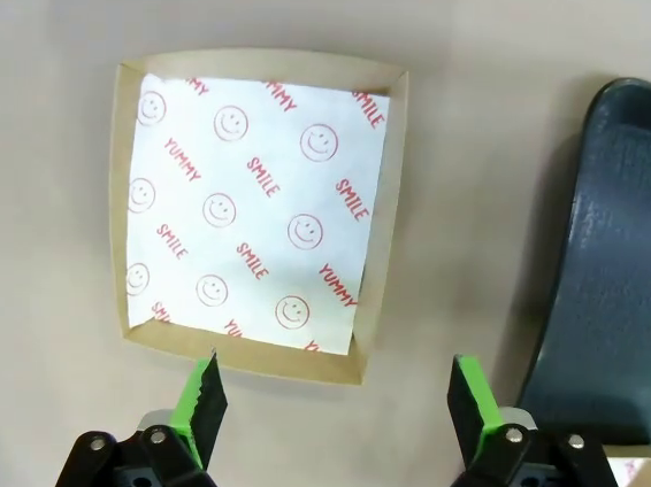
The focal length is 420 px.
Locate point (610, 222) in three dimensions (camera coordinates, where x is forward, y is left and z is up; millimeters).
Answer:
(177, -144, 11)

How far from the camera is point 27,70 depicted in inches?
8.09

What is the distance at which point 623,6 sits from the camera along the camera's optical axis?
151 mm

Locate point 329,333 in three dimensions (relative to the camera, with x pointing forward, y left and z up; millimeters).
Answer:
(214, -2, -47)

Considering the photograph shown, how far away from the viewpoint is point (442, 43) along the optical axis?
0.174m

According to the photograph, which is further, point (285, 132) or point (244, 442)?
point (244, 442)

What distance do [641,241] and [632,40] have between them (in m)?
0.107

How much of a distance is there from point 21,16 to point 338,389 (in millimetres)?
321

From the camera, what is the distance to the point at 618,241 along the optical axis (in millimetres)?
179

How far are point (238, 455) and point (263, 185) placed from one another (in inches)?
7.21

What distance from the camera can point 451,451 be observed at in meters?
0.232

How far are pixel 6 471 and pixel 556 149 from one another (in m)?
0.604

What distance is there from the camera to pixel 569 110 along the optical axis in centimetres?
17.2

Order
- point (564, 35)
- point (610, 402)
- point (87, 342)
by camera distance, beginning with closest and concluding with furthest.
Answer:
point (564, 35) < point (610, 402) < point (87, 342)

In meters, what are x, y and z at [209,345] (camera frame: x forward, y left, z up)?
(0.213, 0.062, -0.054)

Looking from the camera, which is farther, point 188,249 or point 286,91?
point 188,249

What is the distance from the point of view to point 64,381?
0.265m

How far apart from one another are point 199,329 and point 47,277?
12.3 centimetres

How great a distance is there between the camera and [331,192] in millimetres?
199

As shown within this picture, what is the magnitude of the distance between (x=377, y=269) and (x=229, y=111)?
0.105 meters

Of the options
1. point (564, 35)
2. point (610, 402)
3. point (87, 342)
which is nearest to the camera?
point (564, 35)

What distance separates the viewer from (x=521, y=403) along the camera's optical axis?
0.191 m

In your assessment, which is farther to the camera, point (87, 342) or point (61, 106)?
point (87, 342)
